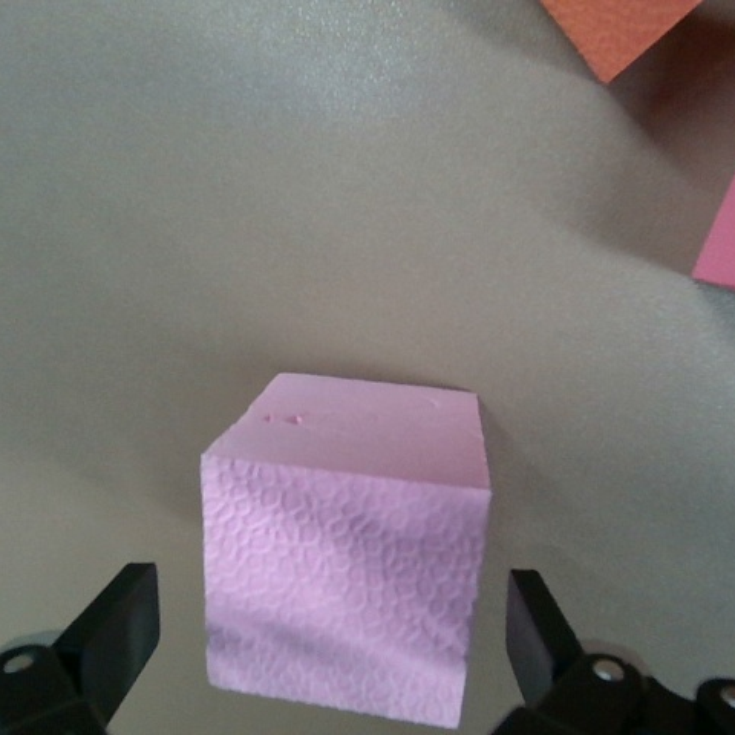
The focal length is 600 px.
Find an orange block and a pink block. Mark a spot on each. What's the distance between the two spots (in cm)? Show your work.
Orange block: pixel (613, 31), depth: about 12.6 cm
Pink block: pixel (346, 493), depth: about 11.9 cm
Difference across the image: about 11.2 cm
Depth difference = 12.6 - 11.9 = 0.7 cm
Straight-line distance = sqrt(difference across the image^2 + depth difference^2) = sqrt(11.2^2 + 0.7^2) = 11.2 cm
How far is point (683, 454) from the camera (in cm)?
17.4
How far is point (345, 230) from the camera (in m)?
0.170
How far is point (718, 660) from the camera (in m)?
0.189
